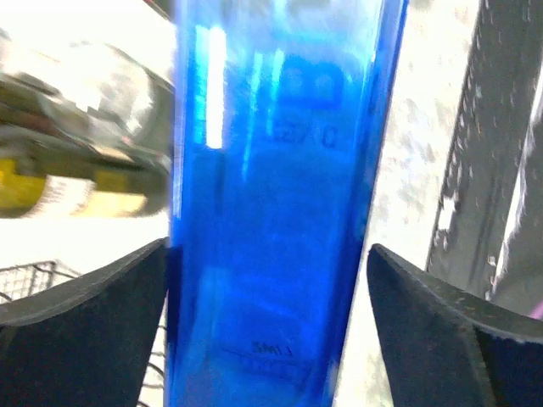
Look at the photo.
(1) The long-necked bottle at pixel (286, 69) is how far from the camera?
[A] 20.6cm
[B] 9.9cm
[C] 14.3cm
[D] 6.9cm
Solution: [B]
(2) Fingertips: closer than 14cm to the labelled bottle at pixel (21, 174)?
[A] No
[B] Yes
Solution: [A]
(3) distance left right from fingers to the long-necked bottle at pixel (286, 69)?
Solution: 0.7cm right
